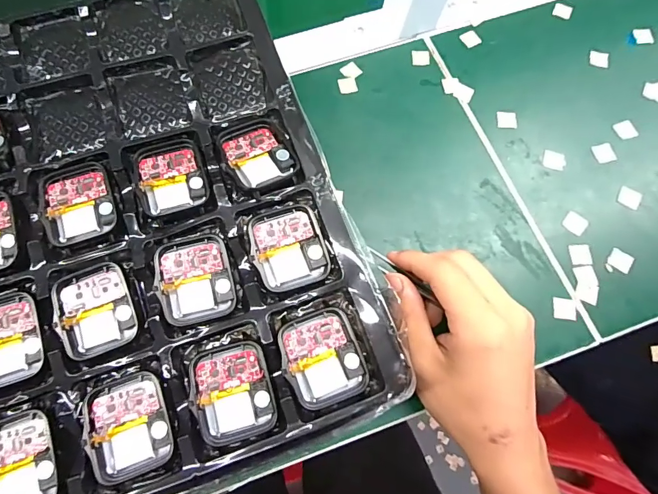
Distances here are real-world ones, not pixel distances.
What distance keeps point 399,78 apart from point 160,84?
225 millimetres

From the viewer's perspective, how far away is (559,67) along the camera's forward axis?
0.396m

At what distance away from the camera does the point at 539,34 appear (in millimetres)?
405

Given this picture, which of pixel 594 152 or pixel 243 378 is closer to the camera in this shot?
pixel 243 378

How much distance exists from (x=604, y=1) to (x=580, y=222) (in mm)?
243

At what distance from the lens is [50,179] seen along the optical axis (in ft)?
0.658

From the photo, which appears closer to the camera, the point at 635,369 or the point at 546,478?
the point at 546,478

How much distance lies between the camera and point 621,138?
0.379 meters

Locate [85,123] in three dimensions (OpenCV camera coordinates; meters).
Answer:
(-0.144, -0.073, 0.218)

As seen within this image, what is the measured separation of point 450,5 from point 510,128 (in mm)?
139

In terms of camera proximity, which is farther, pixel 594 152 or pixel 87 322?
pixel 594 152

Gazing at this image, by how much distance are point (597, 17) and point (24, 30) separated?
1.643 feet

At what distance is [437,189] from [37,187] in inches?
11.34

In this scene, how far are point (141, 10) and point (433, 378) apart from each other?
305 mm

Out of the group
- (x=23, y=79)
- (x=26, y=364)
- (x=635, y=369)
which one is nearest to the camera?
(x=26, y=364)

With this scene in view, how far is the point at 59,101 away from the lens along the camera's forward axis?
0.730ft

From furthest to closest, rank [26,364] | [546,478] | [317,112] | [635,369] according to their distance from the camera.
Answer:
[635,369] → [317,112] → [546,478] → [26,364]

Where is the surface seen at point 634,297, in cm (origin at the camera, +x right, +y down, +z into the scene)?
(23.0, 3.7, 34.0)

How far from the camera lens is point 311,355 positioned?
0.664 ft

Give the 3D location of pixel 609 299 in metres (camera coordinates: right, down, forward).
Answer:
(0.210, 0.039, 0.337)

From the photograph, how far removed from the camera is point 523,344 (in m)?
0.254

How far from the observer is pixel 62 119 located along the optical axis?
0.712ft

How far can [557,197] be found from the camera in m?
0.357
